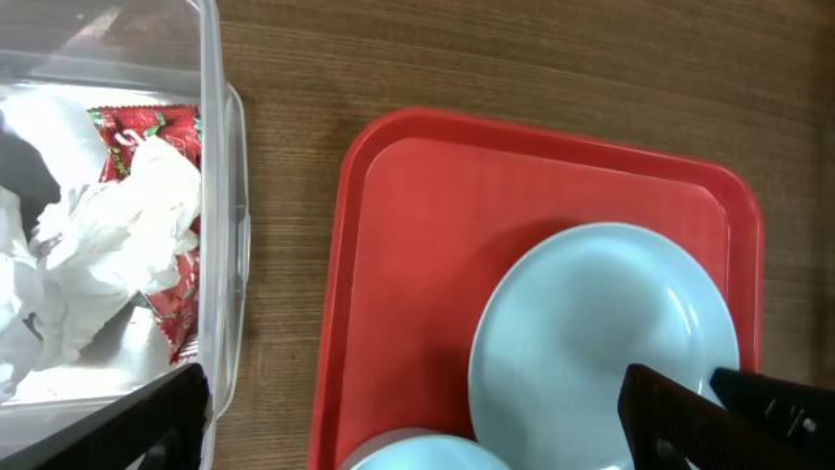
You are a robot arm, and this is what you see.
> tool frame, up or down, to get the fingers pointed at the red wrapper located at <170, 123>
It's up.
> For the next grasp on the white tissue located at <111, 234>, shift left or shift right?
Left for the white tissue located at <111, 234>.
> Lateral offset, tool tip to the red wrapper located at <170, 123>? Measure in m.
My estimate is 0.121 meters left.
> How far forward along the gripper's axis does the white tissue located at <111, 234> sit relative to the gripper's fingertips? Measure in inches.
Close to 4.0 inches.
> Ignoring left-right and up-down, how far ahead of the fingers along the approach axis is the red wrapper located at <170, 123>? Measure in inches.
5.4 inches.
